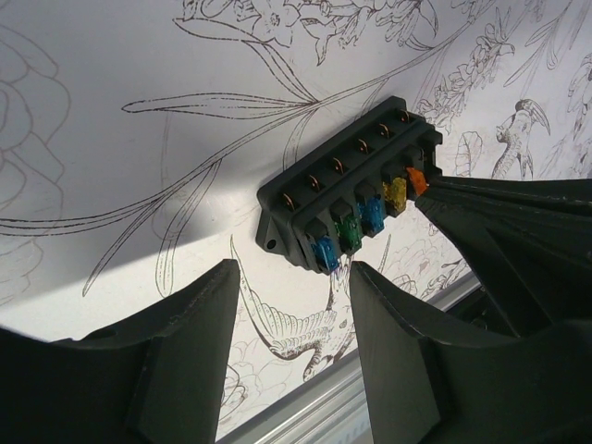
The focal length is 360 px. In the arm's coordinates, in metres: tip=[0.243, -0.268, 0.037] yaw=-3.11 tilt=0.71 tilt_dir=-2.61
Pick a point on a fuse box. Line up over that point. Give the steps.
Fuse box: pixel (331, 201)
Where the gripper would land: (241, 232)
Error right in the image ≈ 0.032 m
Error up in the image ≈ 0.017 m
Image right, in the arm's axes = (cos(yaw), sin(yaw)) = (cos(-3.11), sin(-3.11)) = (-1.000, -0.032)
Image up, in the arm's axes = (-sin(yaw), cos(yaw)) = (0.032, -1.000)
Move = error right × image right + error up × image up = 0.032 × (-1.000, -0.032) + 0.017 × (0.032, -1.000) = (-0.031, -0.018) m
New position = tip + move = (0.243, -0.268) + (-0.031, -0.018) = (0.212, -0.286) m
Distance to move = √((-0.031)² + (-0.018)²) = 0.036 m
Lined up already (within 0.02 m)? 0.036 ≥ 0.02, so no
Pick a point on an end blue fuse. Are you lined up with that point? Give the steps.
End blue fuse: pixel (324, 249)
Where the gripper would land: (241, 232)
Error right in the image ≈ 0.023 m
Error up in the image ≈ -0.001 m
Image right, in the arm's axes = (cos(yaw), sin(yaw)) = (cos(-3.11), sin(-3.11)) = (-1.000, -0.032)
Image up, in the arm's axes = (-sin(yaw), cos(yaw)) = (0.032, -1.000)
Move = error right × image right + error up × image up = 0.023 × (-1.000, -0.032) + (-0.001) × (0.032, -1.000) = (-0.023, 0.000) m
New position = tip + move = (0.243, -0.268) + (-0.023, 0.000) = (0.220, -0.268) m
Distance to move = √((-0.023)² + 0.000²) = 0.023 m
Lined up (within 0.02 m)? 0.023 ≥ 0.02, so no
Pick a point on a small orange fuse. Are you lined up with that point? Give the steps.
Small orange fuse: pixel (416, 176)
Where the gripper would land: (241, 232)
Error right in the image ≈ 0.079 m
Error up in the image ≈ 0.020 m
Image right, in the arm's axes = (cos(yaw), sin(yaw)) = (cos(-3.11), sin(-3.11)) = (-1.000, -0.032)
Image up, in the arm's axes = (-sin(yaw), cos(yaw)) = (0.032, -1.000)
Move = error right × image right + error up × image up = 0.079 × (-1.000, -0.032) + 0.020 × (0.032, -1.000) = (-0.078, -0.023) m
New position = tip + move = (0.243, -0.268) + (-0.078, -0.023) = (0.165, -0.291) m
Distance to move = √((-0.078)² + (-0.023)²) = 0.081 m
Lined up (within 0.02 m)? 0.081 ≥ 0.02, so no
